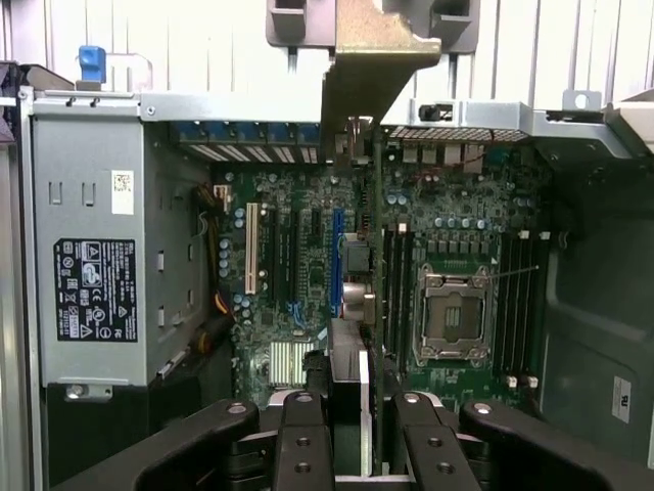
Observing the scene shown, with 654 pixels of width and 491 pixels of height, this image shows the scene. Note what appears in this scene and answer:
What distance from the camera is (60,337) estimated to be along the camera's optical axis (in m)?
0.25

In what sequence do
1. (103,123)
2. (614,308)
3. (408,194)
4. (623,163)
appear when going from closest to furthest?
(103,123)
(623,163)
(614,308)
(408,194)

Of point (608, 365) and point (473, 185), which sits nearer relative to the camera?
point (608, 365)

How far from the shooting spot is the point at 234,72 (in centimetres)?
39.4

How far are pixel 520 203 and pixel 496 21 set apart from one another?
0.596 feet

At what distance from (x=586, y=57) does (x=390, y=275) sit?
11.49 inches

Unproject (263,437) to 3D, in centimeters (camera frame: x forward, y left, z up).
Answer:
(9.9, 1.6, -4.6)

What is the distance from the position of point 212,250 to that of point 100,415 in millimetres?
166

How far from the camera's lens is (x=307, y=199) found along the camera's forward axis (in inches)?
15.15

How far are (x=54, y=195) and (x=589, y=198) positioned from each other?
0.40m

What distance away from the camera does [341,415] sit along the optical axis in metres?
0.12

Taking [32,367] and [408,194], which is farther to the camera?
[408,194]

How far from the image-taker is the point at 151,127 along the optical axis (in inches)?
9.72

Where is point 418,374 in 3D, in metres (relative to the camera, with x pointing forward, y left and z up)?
(0.399, -0.092, -0.123)

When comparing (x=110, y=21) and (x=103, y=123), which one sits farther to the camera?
(x=110, y=21)

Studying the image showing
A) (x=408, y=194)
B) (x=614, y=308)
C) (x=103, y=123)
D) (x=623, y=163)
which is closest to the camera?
(x=103, y=123)

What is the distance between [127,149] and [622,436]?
39.2 centimetres

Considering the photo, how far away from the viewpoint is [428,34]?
39.0 centimetres

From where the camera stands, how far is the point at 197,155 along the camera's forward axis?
1.085 ft

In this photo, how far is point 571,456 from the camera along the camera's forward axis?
8.4 cm

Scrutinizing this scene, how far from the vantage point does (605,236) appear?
0.31 metres

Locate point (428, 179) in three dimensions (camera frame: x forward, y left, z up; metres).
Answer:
(0.377, -0.096, 0.067)

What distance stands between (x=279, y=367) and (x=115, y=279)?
19.5 cm
